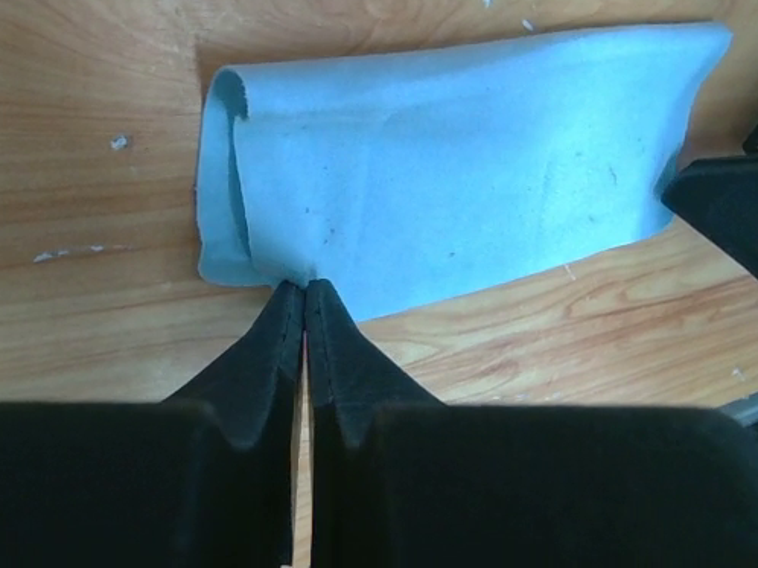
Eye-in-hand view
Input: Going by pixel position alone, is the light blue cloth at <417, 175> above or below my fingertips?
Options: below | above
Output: above
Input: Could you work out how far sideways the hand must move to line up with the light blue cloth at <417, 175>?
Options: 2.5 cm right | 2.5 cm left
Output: 2.5 cm right
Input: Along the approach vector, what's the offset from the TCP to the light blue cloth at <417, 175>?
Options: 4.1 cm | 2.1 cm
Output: 2.1 cm
